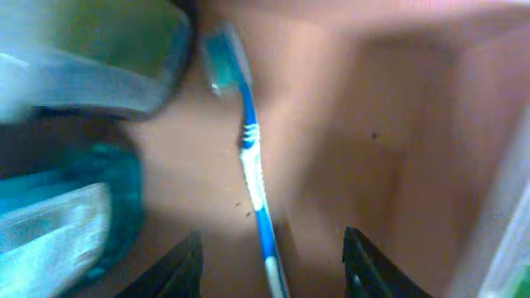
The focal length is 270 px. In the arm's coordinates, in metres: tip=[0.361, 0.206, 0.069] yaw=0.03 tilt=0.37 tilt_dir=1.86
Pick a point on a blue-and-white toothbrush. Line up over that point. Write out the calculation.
Blue-and-white toothbrush: at (224, 53)
Going straight down, the gripper lands at: (275, 194)
Offset right in the picture ≈ -0.030 m
Offset up in the picture ≈ 0.086 m
Picture right, in the arm's axes = (cos(yaw), sin(yaw)) = (cos(0.03), sin(0.03)) = (1.000, 0.030)
Picture up, in the arm's axes = (-sin(yaw), cos(yaw)) = (-0.030, 1.000)
Move = offset right × picture right + offset up × picture up = -0.030 × (1.000, 0.030) + 0.086 × (-0.030, 1.000) = (-0.033, 0.085) m
New position = tip + move = (0.361, 0.206) + (-0.033, 0.085) = (0.328, 0.291) m
Length of the move = √((-0.033)² + 0.085²) = 0.091 m
Lined up already (within 0.02 m)? 0.091 ≥ 0.02, so no
